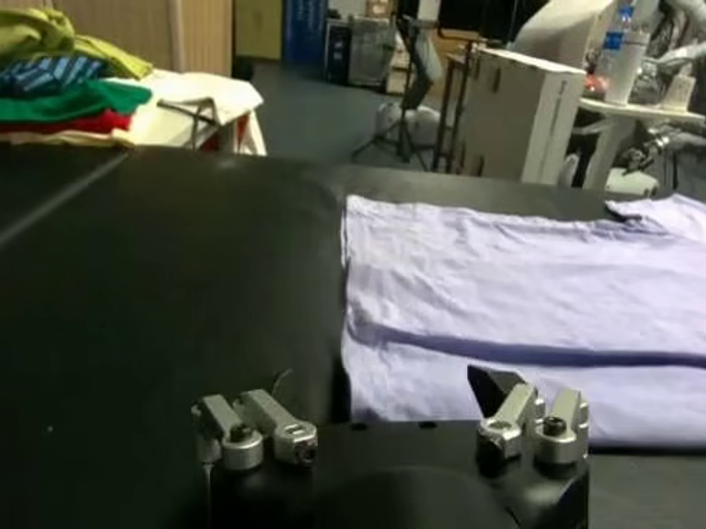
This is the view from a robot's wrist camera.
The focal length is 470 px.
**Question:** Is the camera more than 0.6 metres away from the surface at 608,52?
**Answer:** yes

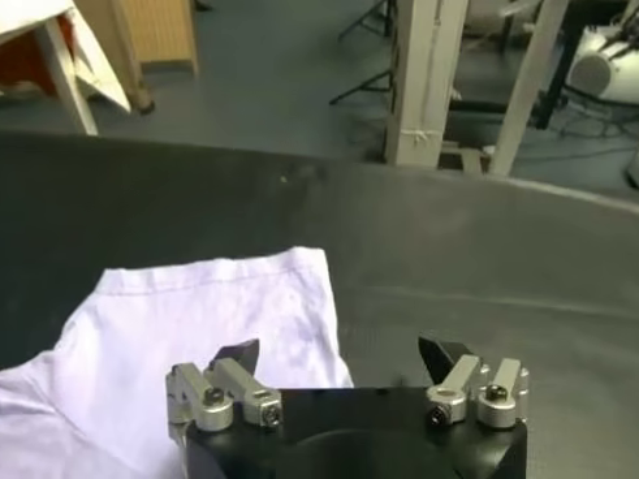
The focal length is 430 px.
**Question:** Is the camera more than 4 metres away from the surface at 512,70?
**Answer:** no

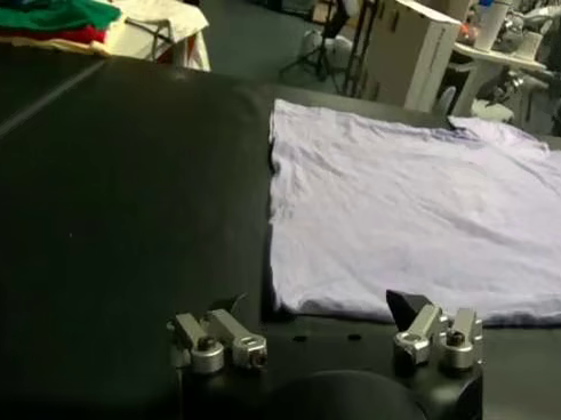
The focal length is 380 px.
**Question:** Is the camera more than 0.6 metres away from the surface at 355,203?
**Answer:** no

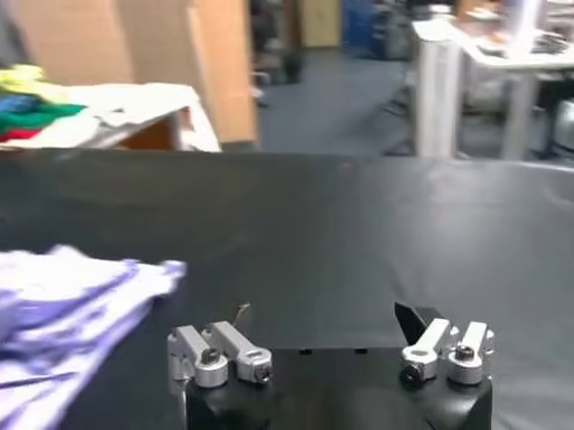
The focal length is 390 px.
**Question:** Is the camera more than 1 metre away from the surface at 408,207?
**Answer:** no

